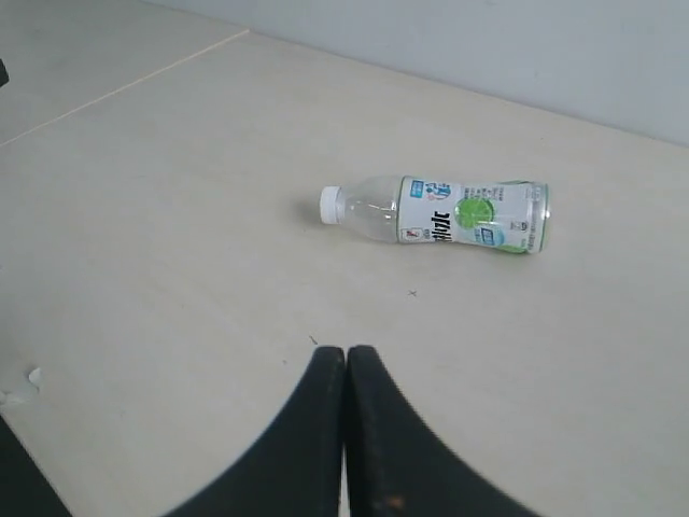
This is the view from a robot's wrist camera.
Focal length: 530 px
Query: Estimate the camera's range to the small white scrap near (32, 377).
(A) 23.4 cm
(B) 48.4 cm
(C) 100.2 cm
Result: B
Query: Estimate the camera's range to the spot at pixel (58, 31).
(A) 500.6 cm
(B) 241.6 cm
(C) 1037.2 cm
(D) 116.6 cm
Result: D
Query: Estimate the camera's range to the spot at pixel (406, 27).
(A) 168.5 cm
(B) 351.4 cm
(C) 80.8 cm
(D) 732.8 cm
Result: C
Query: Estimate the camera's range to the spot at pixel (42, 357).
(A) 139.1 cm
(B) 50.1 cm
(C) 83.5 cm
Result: B
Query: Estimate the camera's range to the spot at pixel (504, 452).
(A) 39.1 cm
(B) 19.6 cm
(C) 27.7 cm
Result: A
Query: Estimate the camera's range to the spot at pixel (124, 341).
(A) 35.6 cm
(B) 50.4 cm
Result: B
